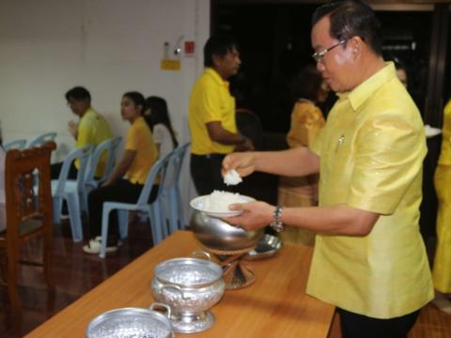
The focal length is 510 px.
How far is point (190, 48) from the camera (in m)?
4.281
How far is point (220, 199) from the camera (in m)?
1.493
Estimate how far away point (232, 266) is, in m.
1.569
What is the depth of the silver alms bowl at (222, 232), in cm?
152.8
